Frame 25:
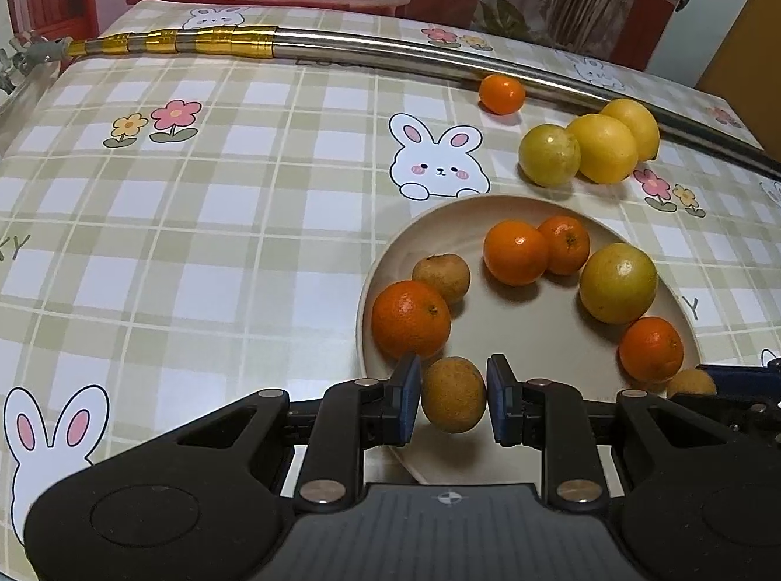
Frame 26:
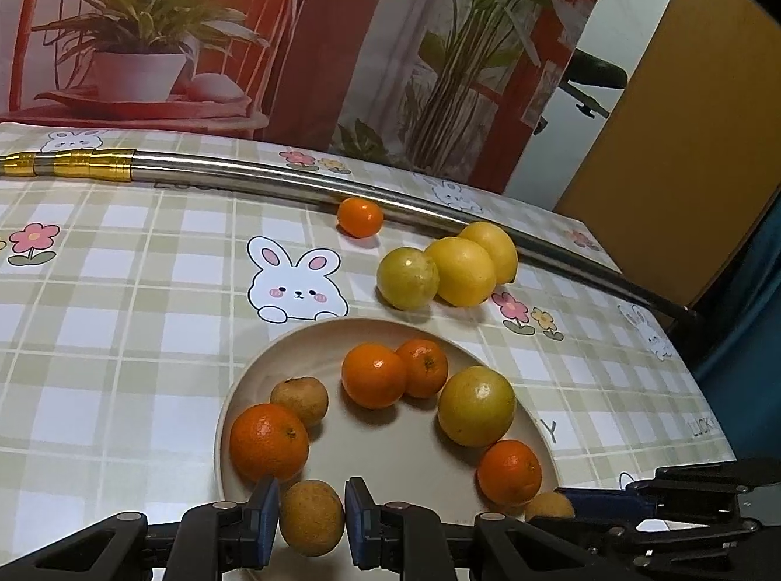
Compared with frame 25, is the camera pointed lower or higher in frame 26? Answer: higher
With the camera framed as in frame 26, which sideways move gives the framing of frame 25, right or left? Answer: left
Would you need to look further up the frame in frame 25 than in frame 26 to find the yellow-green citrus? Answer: yes
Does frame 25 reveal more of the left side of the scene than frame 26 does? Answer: yes
